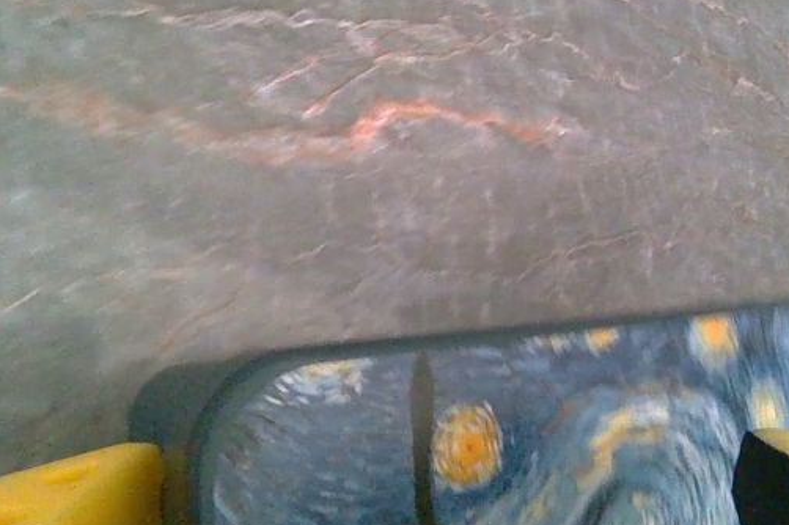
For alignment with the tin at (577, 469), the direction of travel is right.
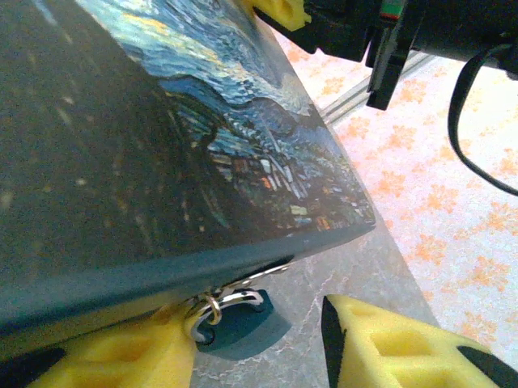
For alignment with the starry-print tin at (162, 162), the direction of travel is left.
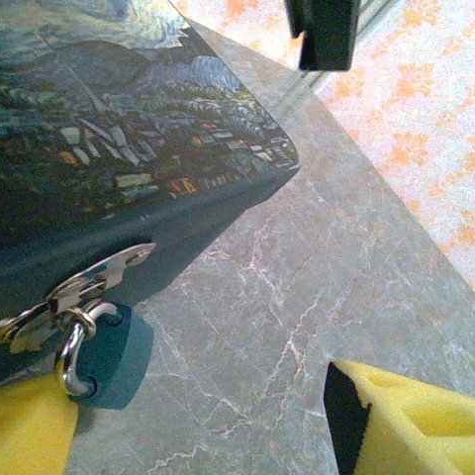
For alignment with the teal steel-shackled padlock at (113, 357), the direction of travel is left.
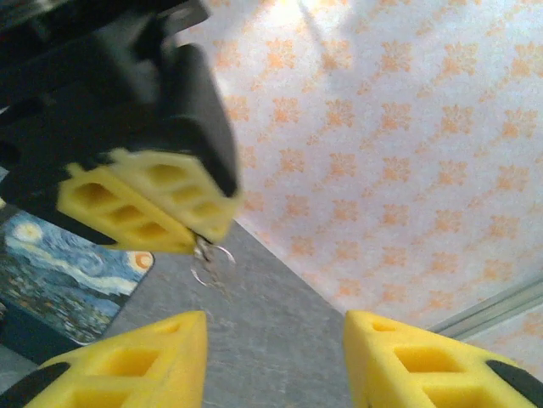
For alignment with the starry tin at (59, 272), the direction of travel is left.
